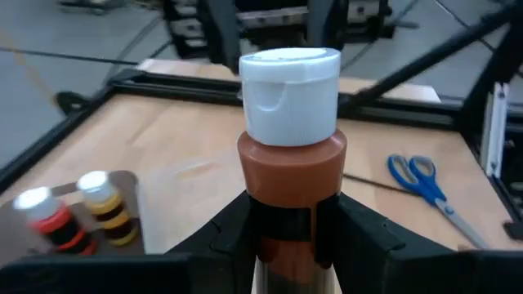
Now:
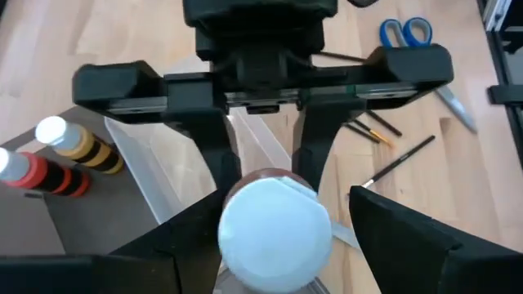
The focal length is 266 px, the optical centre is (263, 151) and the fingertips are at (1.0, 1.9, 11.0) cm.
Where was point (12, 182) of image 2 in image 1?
[32, 220]
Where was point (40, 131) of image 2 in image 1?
[83, 179]
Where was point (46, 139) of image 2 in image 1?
[84, 187]
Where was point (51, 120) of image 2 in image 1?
[95, 173]
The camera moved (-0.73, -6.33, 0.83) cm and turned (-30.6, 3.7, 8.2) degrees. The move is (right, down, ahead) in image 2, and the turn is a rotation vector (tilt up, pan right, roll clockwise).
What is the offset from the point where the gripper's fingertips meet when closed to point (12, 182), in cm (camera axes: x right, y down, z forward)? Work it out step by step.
In image 1: (32, 220)
Lens distortion: small
Without the rotation = (32, 220) rotated by (30.6, -3.7, -8.2) degrees = (9, 110)
Disparity in y = 110 - 182 = -72 px
Pixels from centre = 110 - 151 = -41 px
Depth = (focal length × move down - pixels from centre × move ahead) / disparity = (266 × (-6.33) - (-41) × 0.83) / (-72) = (-1683.78 - (-34.03)) / (-72) = -1649.75 / (-72) = 22.9 cm
Right of the camera ≈ -21.9 cm
Down from the camera ≈ 2.7 cm
Offset = (right, down, depth) - fingertips = (-21.9, 2.7, 22.9) - (1.0, 1.9, 11.0) = (-22.9, 0.8, 11.9) cm
Would closing now pinch that exact spot? no
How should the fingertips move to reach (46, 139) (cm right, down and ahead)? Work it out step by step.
In image 1: (84, 187)
Lens distortion: small
Without the rotation = (84, 187) rotated by (30.6, -3.7, -8.2) degrees = (45, 68)
Disparity in y = 68 - 139 = -71 px
Pixels from centre = 68 - 151 = -83 px
Depth = (focal length × move down - pixels from centre × move ahead) / disparity = (266 × (-6.33) - (-83) × 0.83) / (-71) = (-1683.78 - (-68.89)) / (-71) = -1614.89 / (-71) = 22.7 cm
Right of the camera ≈ -18.8 cm
Down from the camera ≈ -1.1 cm
Offset = (right, down, depth) - fingertips = (-18.8, -1.1, 22.7) - (1.0, 1.9, 11.0) = (-19.8, -3.0, 11.7) cm
Would closing now pinch that exact spot? no
